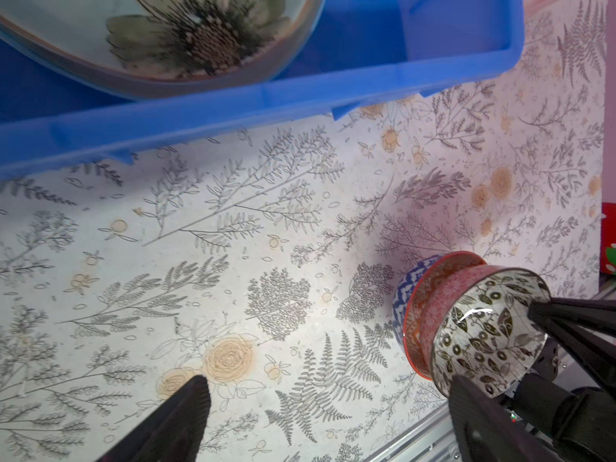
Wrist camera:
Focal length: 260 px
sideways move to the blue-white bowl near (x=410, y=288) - 7.1 centimetres right
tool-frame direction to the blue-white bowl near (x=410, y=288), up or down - down
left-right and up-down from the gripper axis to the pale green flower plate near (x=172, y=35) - 8.6 centimetres left / 12.0 centimetres up
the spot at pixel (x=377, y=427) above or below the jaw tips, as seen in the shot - below
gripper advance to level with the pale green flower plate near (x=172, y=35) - 11.8 centimetres
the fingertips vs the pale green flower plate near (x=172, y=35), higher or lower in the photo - lower
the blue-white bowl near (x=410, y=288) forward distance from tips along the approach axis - 12.2 centimetres
